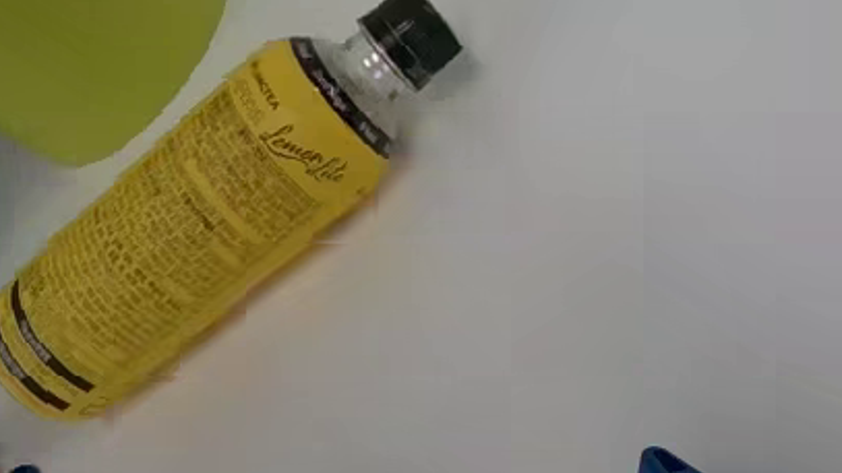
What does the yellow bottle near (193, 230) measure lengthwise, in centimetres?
20.4 cm
